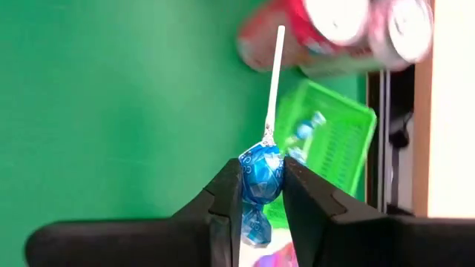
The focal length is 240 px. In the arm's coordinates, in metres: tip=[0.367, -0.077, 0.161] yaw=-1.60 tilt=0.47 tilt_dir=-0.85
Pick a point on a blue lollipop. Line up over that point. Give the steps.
Blue lollipop: pixel (260, 173)
Spot straight below the gripper: (259, 173)
Offset right in the image ≈ -0.006 m
Offset up in the image ≈ 0.003 m
Image right, in the arm's axes = (cos(yaw), sin(yaw)) = (cos(-1.60), sin(-1.60)) = (-0.029, -1.000)
Image up, in the arm's axes = (-sin(yaw), cos(yaw)) = (1.000, -0.029)
Move = offset right × image right + offset up × image up = -0.006 × (-0.029, -1.000) + 0.003 × (1.000, -0.029) = (0.003, 0.006) m
Goal = tip + move = (0.367, -0.077) + (0.003, 0.006) = (0.370, -0.071) m
Length of the move = √(0.003² + 0.006²) = 0.007 m
Already lined up (within 0.02 m)? 0.007 < 0.02, so yes
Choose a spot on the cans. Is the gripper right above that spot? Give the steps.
Cans: pixel (335, 33)
Spot straight below the gripper: (259, 173)
Offset right in the image ≈ 0.080 m
Offset up in the image ≈ 0.086 m
Image right, in the arm's axes = (cos(yaw), sin(yaw)) = (cos(-1.60), sin(-1.60)) = (-0.029, -1.000)
Image up, in the arm's axes = (-sin(yaw), cos(yaw)) = (1.000, -0.029)
Move = offset right × image right + offset up × image up = 0.080 × (-0.029, -1.000) + 0.086 × (1.000, -0.029) = (0.084, -0.082) m
Goal = tip + move = (0.367, -0.077) + (0.084, -0.082) = (0.451, -0.159) m
Length of the move = √(0.084² + (-0.082)²) = 0.117 m
Lined up (within 0.02 m)? 0.117 ≥ 0.02, so no
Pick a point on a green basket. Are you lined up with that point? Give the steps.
Green basket: pixel (326, 148)
Spot straight below the gripper: (259, 173)
Offset right in the image ≈ 0.177 m
Offset up in the image ≈ -0.012 m (as if seen from straight overhead; perspective puts the point's pixel above the landing spot)
Image right, in the arm's axes = (cos(yaw), sin(yaw)) = (cos(-1.60), sin(-1.60)) = (-0.029, -1.000)
Image up, in the arm's axes = (-sin(yaw), cos(yaw)) = (1.000, -0.029)
Move = offset right × image right + offset up × image up = 0.177 × (-0.029, -1.000) + (-0.012) × (1.000, -0.029) = (-0.017, -0.177) m
Goal = tip + move = (0.367, -0.077) + (-0.017, -0.177) = (0.350, -0.254) m
Length of the move = √((-0.017)² + (-0.177)²) = 0.178 m
Lined up (within 0.02 m)? 0.178 ≥ 0.02, so no
